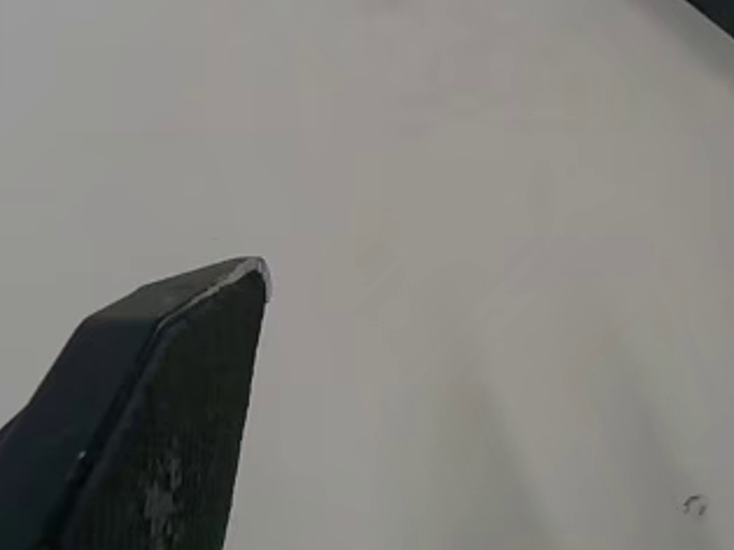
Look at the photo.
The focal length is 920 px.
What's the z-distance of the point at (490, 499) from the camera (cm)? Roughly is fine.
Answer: 15 centimetres from the camera.
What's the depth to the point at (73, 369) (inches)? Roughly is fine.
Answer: Somewhere near 3 inches.
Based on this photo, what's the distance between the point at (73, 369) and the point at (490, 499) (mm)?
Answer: Somewhere around 95 millimetres.
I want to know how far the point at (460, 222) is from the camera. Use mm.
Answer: Somewhere near 179 millimetres.
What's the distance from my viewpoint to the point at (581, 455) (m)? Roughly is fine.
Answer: Somewhere near 0.15 metres.
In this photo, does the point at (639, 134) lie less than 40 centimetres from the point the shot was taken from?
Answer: Yes
